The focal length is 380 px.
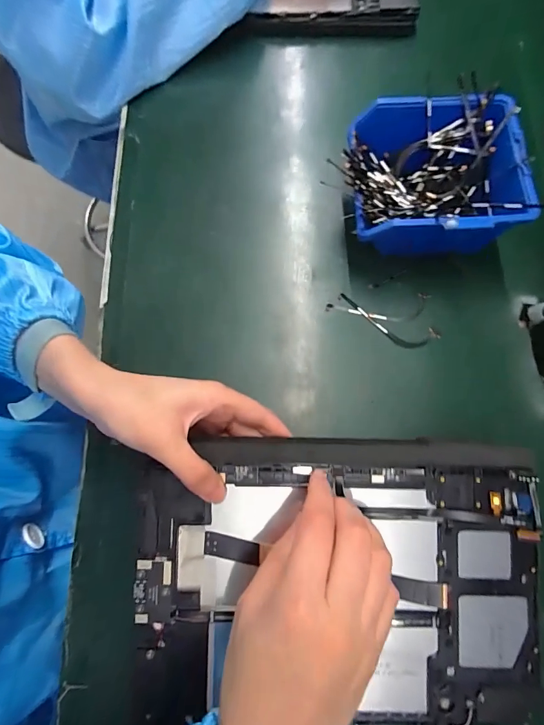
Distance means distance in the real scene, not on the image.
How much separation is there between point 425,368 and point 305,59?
1.104 feet

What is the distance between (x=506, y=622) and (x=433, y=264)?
0.26 meters

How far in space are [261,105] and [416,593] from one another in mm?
436

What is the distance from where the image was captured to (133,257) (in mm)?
339

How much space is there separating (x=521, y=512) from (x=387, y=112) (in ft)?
1.00

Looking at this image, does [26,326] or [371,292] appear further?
[371,292]

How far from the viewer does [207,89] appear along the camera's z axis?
1.315ft

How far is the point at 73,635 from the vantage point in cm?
25.6

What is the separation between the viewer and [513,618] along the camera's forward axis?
0.22m

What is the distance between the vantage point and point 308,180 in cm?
35.4

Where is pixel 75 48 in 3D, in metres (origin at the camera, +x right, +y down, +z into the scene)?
(-0.176, -0.283, 0.364)

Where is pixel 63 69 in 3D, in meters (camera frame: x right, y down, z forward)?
(-0.188, -0.266, 0.367)

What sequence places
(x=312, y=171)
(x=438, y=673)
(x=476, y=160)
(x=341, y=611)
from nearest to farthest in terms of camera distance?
(x=341, y=611)
(x=438, y=673)
(x=476, y=160)
(x=312, y=171)

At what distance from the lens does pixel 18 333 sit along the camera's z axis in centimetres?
25.0

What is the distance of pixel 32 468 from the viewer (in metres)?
0.27

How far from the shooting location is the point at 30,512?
10.90 inches

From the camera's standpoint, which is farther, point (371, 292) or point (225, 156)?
point (225, 156)

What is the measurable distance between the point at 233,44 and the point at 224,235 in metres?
0.21

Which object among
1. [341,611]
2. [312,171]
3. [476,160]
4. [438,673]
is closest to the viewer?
[341,611]

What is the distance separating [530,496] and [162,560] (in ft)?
0.73

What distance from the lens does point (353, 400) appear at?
0.30 m

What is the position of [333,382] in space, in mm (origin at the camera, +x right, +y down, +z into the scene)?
(50, 16, 300)
